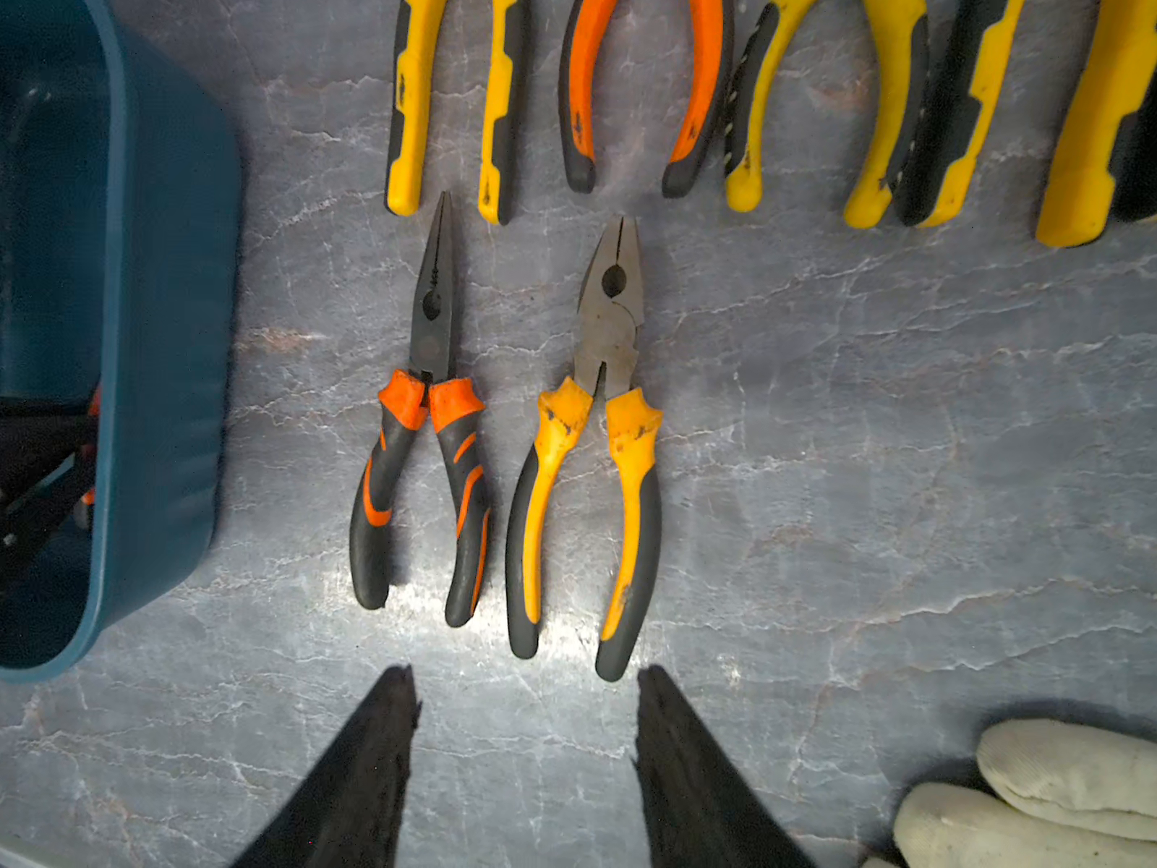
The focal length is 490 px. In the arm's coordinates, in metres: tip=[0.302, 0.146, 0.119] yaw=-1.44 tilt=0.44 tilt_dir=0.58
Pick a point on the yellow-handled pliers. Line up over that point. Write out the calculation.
Yellow-handled pliers: pixel (613, 291)
Spot straight below the gripper: (574, 533)
Gap right in the image ~ 0.014 m
Gap up in the image ~ 0.090 m
Image right, in the arm's axes = (cos(yaw), sin(yaw)) = (cos(-1.44), sin(-1.44)) = (0.130, -0.991)
Image up, in the arm's axes = (-sin(yaw), cos(yaw)) = (0.991, 0.130)
Move = gap right * image right + gap up * image up = 0.014 * (0.130, -0.991) + 0.090 * (0.991, 0.130) = (0.091, -0.002) m
Target = tip + move = (0.302, 0.146) + (0.091, -0.002) = (0.393, 0.144) m
Distance to move = sqrt(0.091**2 + (-0.002)**2) = 0.091 m
Lined up before moving (within 0.02 m)? 0.091 >= 0.02, so no
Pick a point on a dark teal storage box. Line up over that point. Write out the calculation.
Dark teal storage box: pixel (11, 113)
Spot straight below the gripper: (574, 533)
Gap right in the image ~ -0.280 m
Gap up in the image ~ 0.180 m
Image right, in the arm's axes = (cos(yaw), sin(yaw)) = (cos(-1.44), sin(-1.44)) = (0.130, -0.991)
Image up, in the arm's axes = (-sin(yaw), cos(yaw)) = (0.991, 0.130)
Move = gap right * image right + gap up * image up = -0.280 * (0.130, -0.991) + 0.180 * (0.991, 0.130) = (0.142, 0.301) m
Target = tip + move = (0.302, 0.146) + (0.142, 0.301) = (0.444, 0.447) m
Distance to move = sqrt(0.142**2 + 0.301**2) = 0.333 m
Lined up before moving (within 0.02 m)? 0.333 >= 0.02, so no
